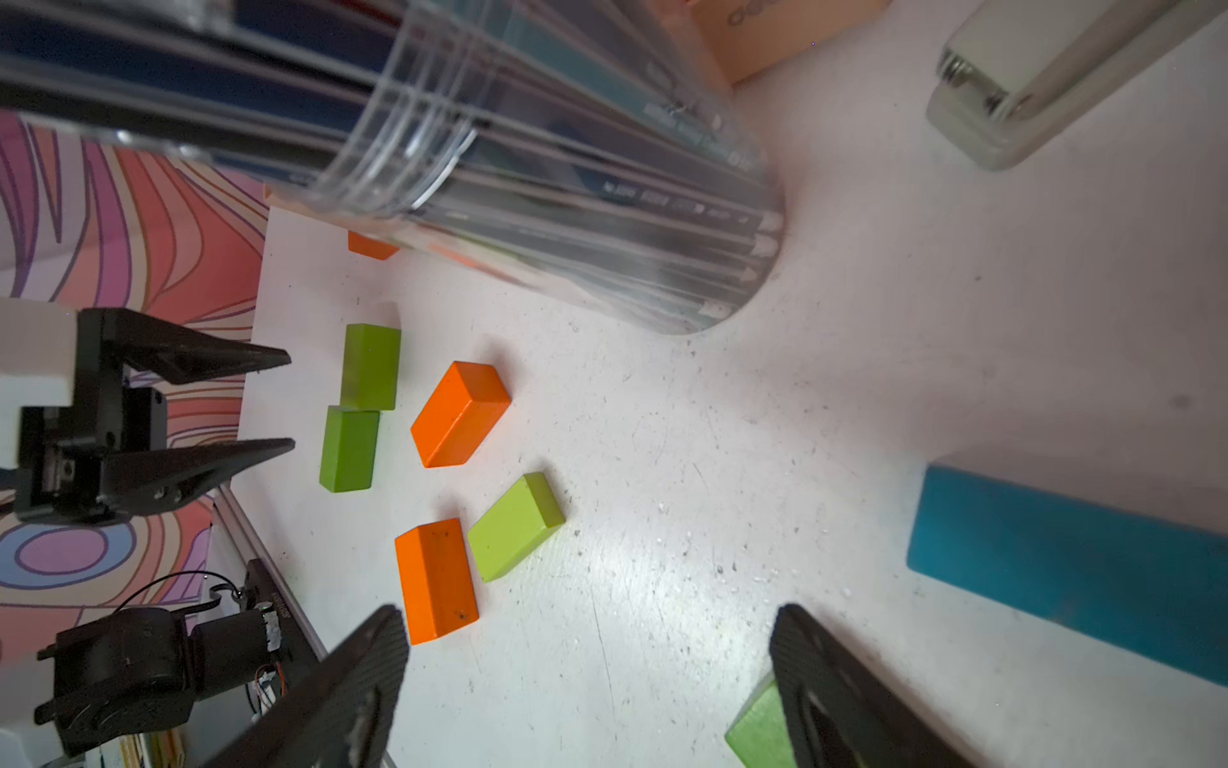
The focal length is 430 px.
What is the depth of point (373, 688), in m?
0.082
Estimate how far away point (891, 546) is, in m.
0.142
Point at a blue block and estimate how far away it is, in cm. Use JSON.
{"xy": [978, 537], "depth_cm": 11.9}
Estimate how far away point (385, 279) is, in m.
0.362
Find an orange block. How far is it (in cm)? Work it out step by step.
Position in the image: (471, 398)
Opposite edges: (426, 466), (492, 366)
Size in pixels = √((492 - 426)² + (466 - 366)²) = 120 px
Actual size ≈ 6.9 cm
Distance from the camera = focal length · actual size / size in pixels = 430 · 6.9 / 120 = 24.7 cm
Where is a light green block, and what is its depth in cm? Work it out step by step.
Position in the image: (518, 523)
Opposite edges: (493, 505), (532, 549)
Size in pixels = √((532 - 493)² + (549 - 505)²) = 59 px
Actual size ≈ 3.3 cm
Distance from the camera = focal length · actual size / size in pixels = 430 · 3.3 / 59 = 24.1 cm
